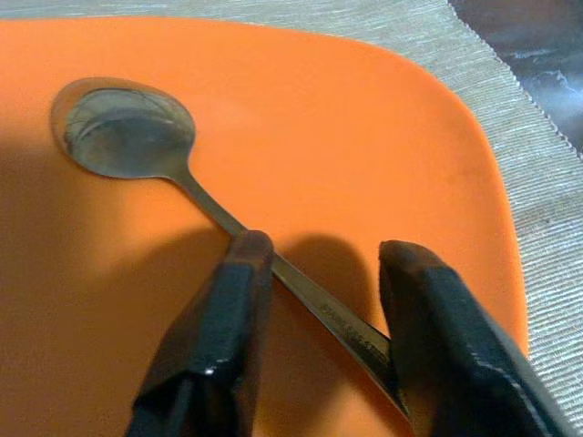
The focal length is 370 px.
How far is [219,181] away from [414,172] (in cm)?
7.0

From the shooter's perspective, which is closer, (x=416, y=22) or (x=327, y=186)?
(x=327, y=186)

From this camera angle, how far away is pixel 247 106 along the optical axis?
5.76 inches

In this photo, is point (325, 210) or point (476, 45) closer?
point (325, 210)

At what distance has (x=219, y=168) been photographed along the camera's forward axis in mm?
130

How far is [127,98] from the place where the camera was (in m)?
0.14

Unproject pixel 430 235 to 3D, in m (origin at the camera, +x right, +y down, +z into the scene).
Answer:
(0.043, 0.004, 0.117)

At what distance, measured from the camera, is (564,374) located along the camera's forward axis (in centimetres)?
10.1

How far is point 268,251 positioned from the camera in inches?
3.45

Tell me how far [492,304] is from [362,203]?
48mm

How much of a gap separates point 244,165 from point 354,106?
0.183ft

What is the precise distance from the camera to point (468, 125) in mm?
136

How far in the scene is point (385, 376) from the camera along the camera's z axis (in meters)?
0.09

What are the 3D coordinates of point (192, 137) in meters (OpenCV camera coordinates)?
(-0.037, -0.031, 0.132)

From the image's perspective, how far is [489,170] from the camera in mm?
125

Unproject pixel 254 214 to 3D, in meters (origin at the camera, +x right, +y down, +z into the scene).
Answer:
(-0.013, -0.003, 0.121)

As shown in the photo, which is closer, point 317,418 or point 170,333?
point 170,333

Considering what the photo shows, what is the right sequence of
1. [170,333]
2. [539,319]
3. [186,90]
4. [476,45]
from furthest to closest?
[476,45]
[186,90]
[539,319]
[170,333]

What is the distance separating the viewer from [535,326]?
0.11 m

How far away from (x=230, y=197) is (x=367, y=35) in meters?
0.12

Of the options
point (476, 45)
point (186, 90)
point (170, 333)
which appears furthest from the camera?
point (476, 45)

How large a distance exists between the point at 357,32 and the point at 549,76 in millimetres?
94
